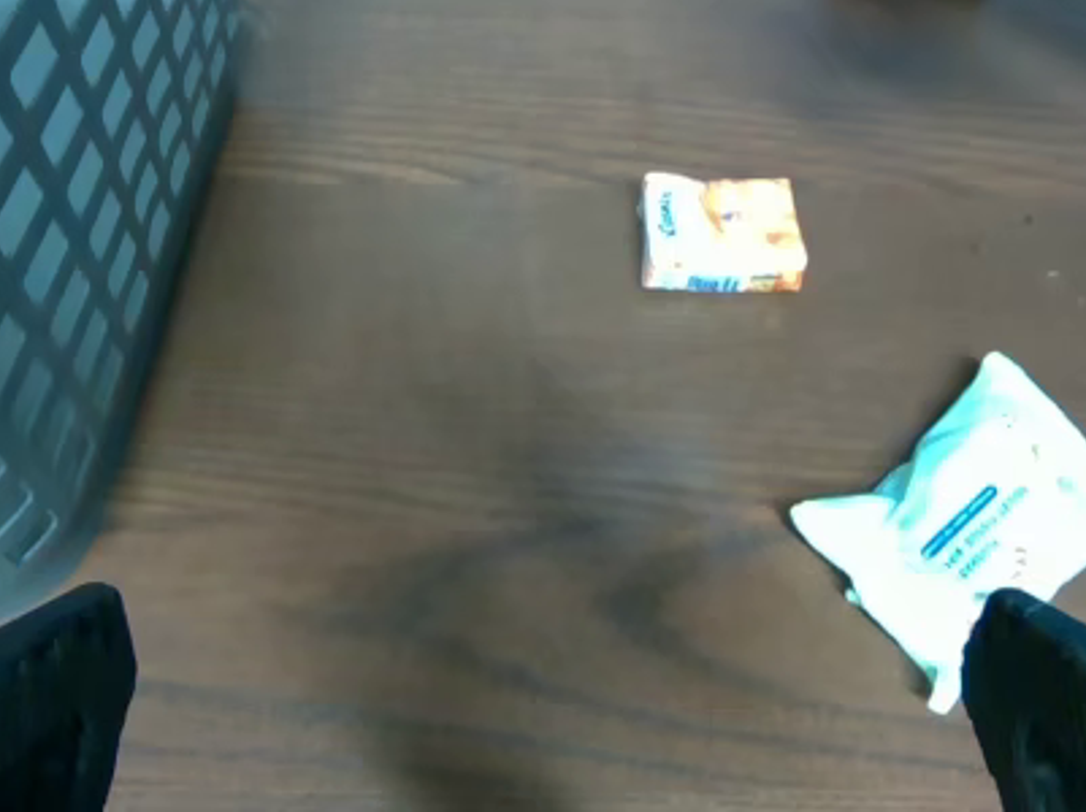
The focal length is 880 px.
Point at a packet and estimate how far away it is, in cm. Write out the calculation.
Position in the image: (1003, 510)
Edge pixels: (868, 612), (1071, 425)
Span in pixels = √((1071 - 868)² + (612 - 425)²) = 276 px
True span ≈ 11.0 cm
Depth = focal length × true span / span in pixels = 880 × 11.0 / 276 = 35.1 cm
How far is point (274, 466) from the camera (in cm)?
35.9
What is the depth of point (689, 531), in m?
0.35
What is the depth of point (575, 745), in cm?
30.3
